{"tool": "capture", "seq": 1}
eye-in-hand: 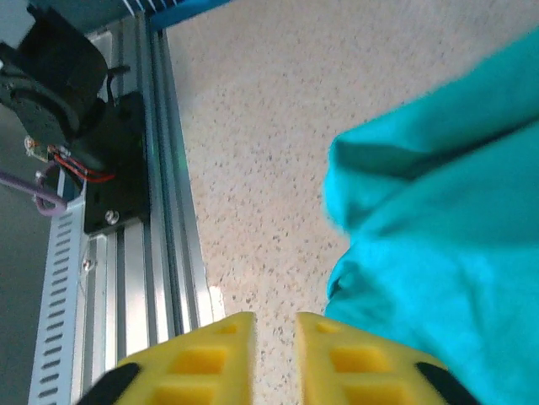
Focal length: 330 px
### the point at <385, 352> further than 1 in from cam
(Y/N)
Y

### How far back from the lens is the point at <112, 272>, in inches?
approximately 12.2 in

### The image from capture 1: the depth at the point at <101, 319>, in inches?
approximately 11.3 in

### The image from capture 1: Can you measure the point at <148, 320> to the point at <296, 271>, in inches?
approximately 5.2 in

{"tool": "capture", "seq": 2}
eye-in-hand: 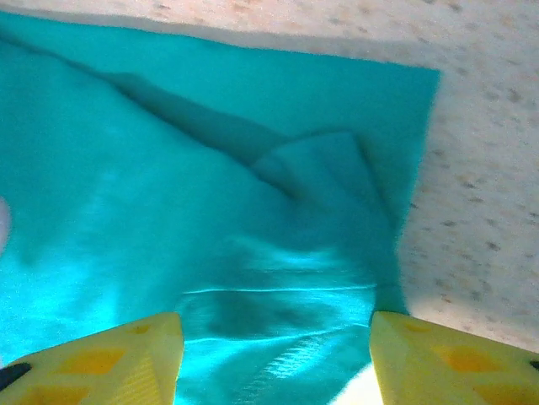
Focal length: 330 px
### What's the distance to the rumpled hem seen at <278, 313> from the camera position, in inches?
approximately 4.0 in

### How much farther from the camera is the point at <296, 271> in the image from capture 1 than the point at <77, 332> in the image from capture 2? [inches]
5.0 in

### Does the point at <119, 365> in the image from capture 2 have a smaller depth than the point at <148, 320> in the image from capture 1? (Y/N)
Y

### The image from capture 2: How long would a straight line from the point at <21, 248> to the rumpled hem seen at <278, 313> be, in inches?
approximately 4.6 in

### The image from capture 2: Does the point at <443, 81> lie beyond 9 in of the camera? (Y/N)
N

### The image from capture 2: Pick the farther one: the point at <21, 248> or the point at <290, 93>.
the point at <21, 248>

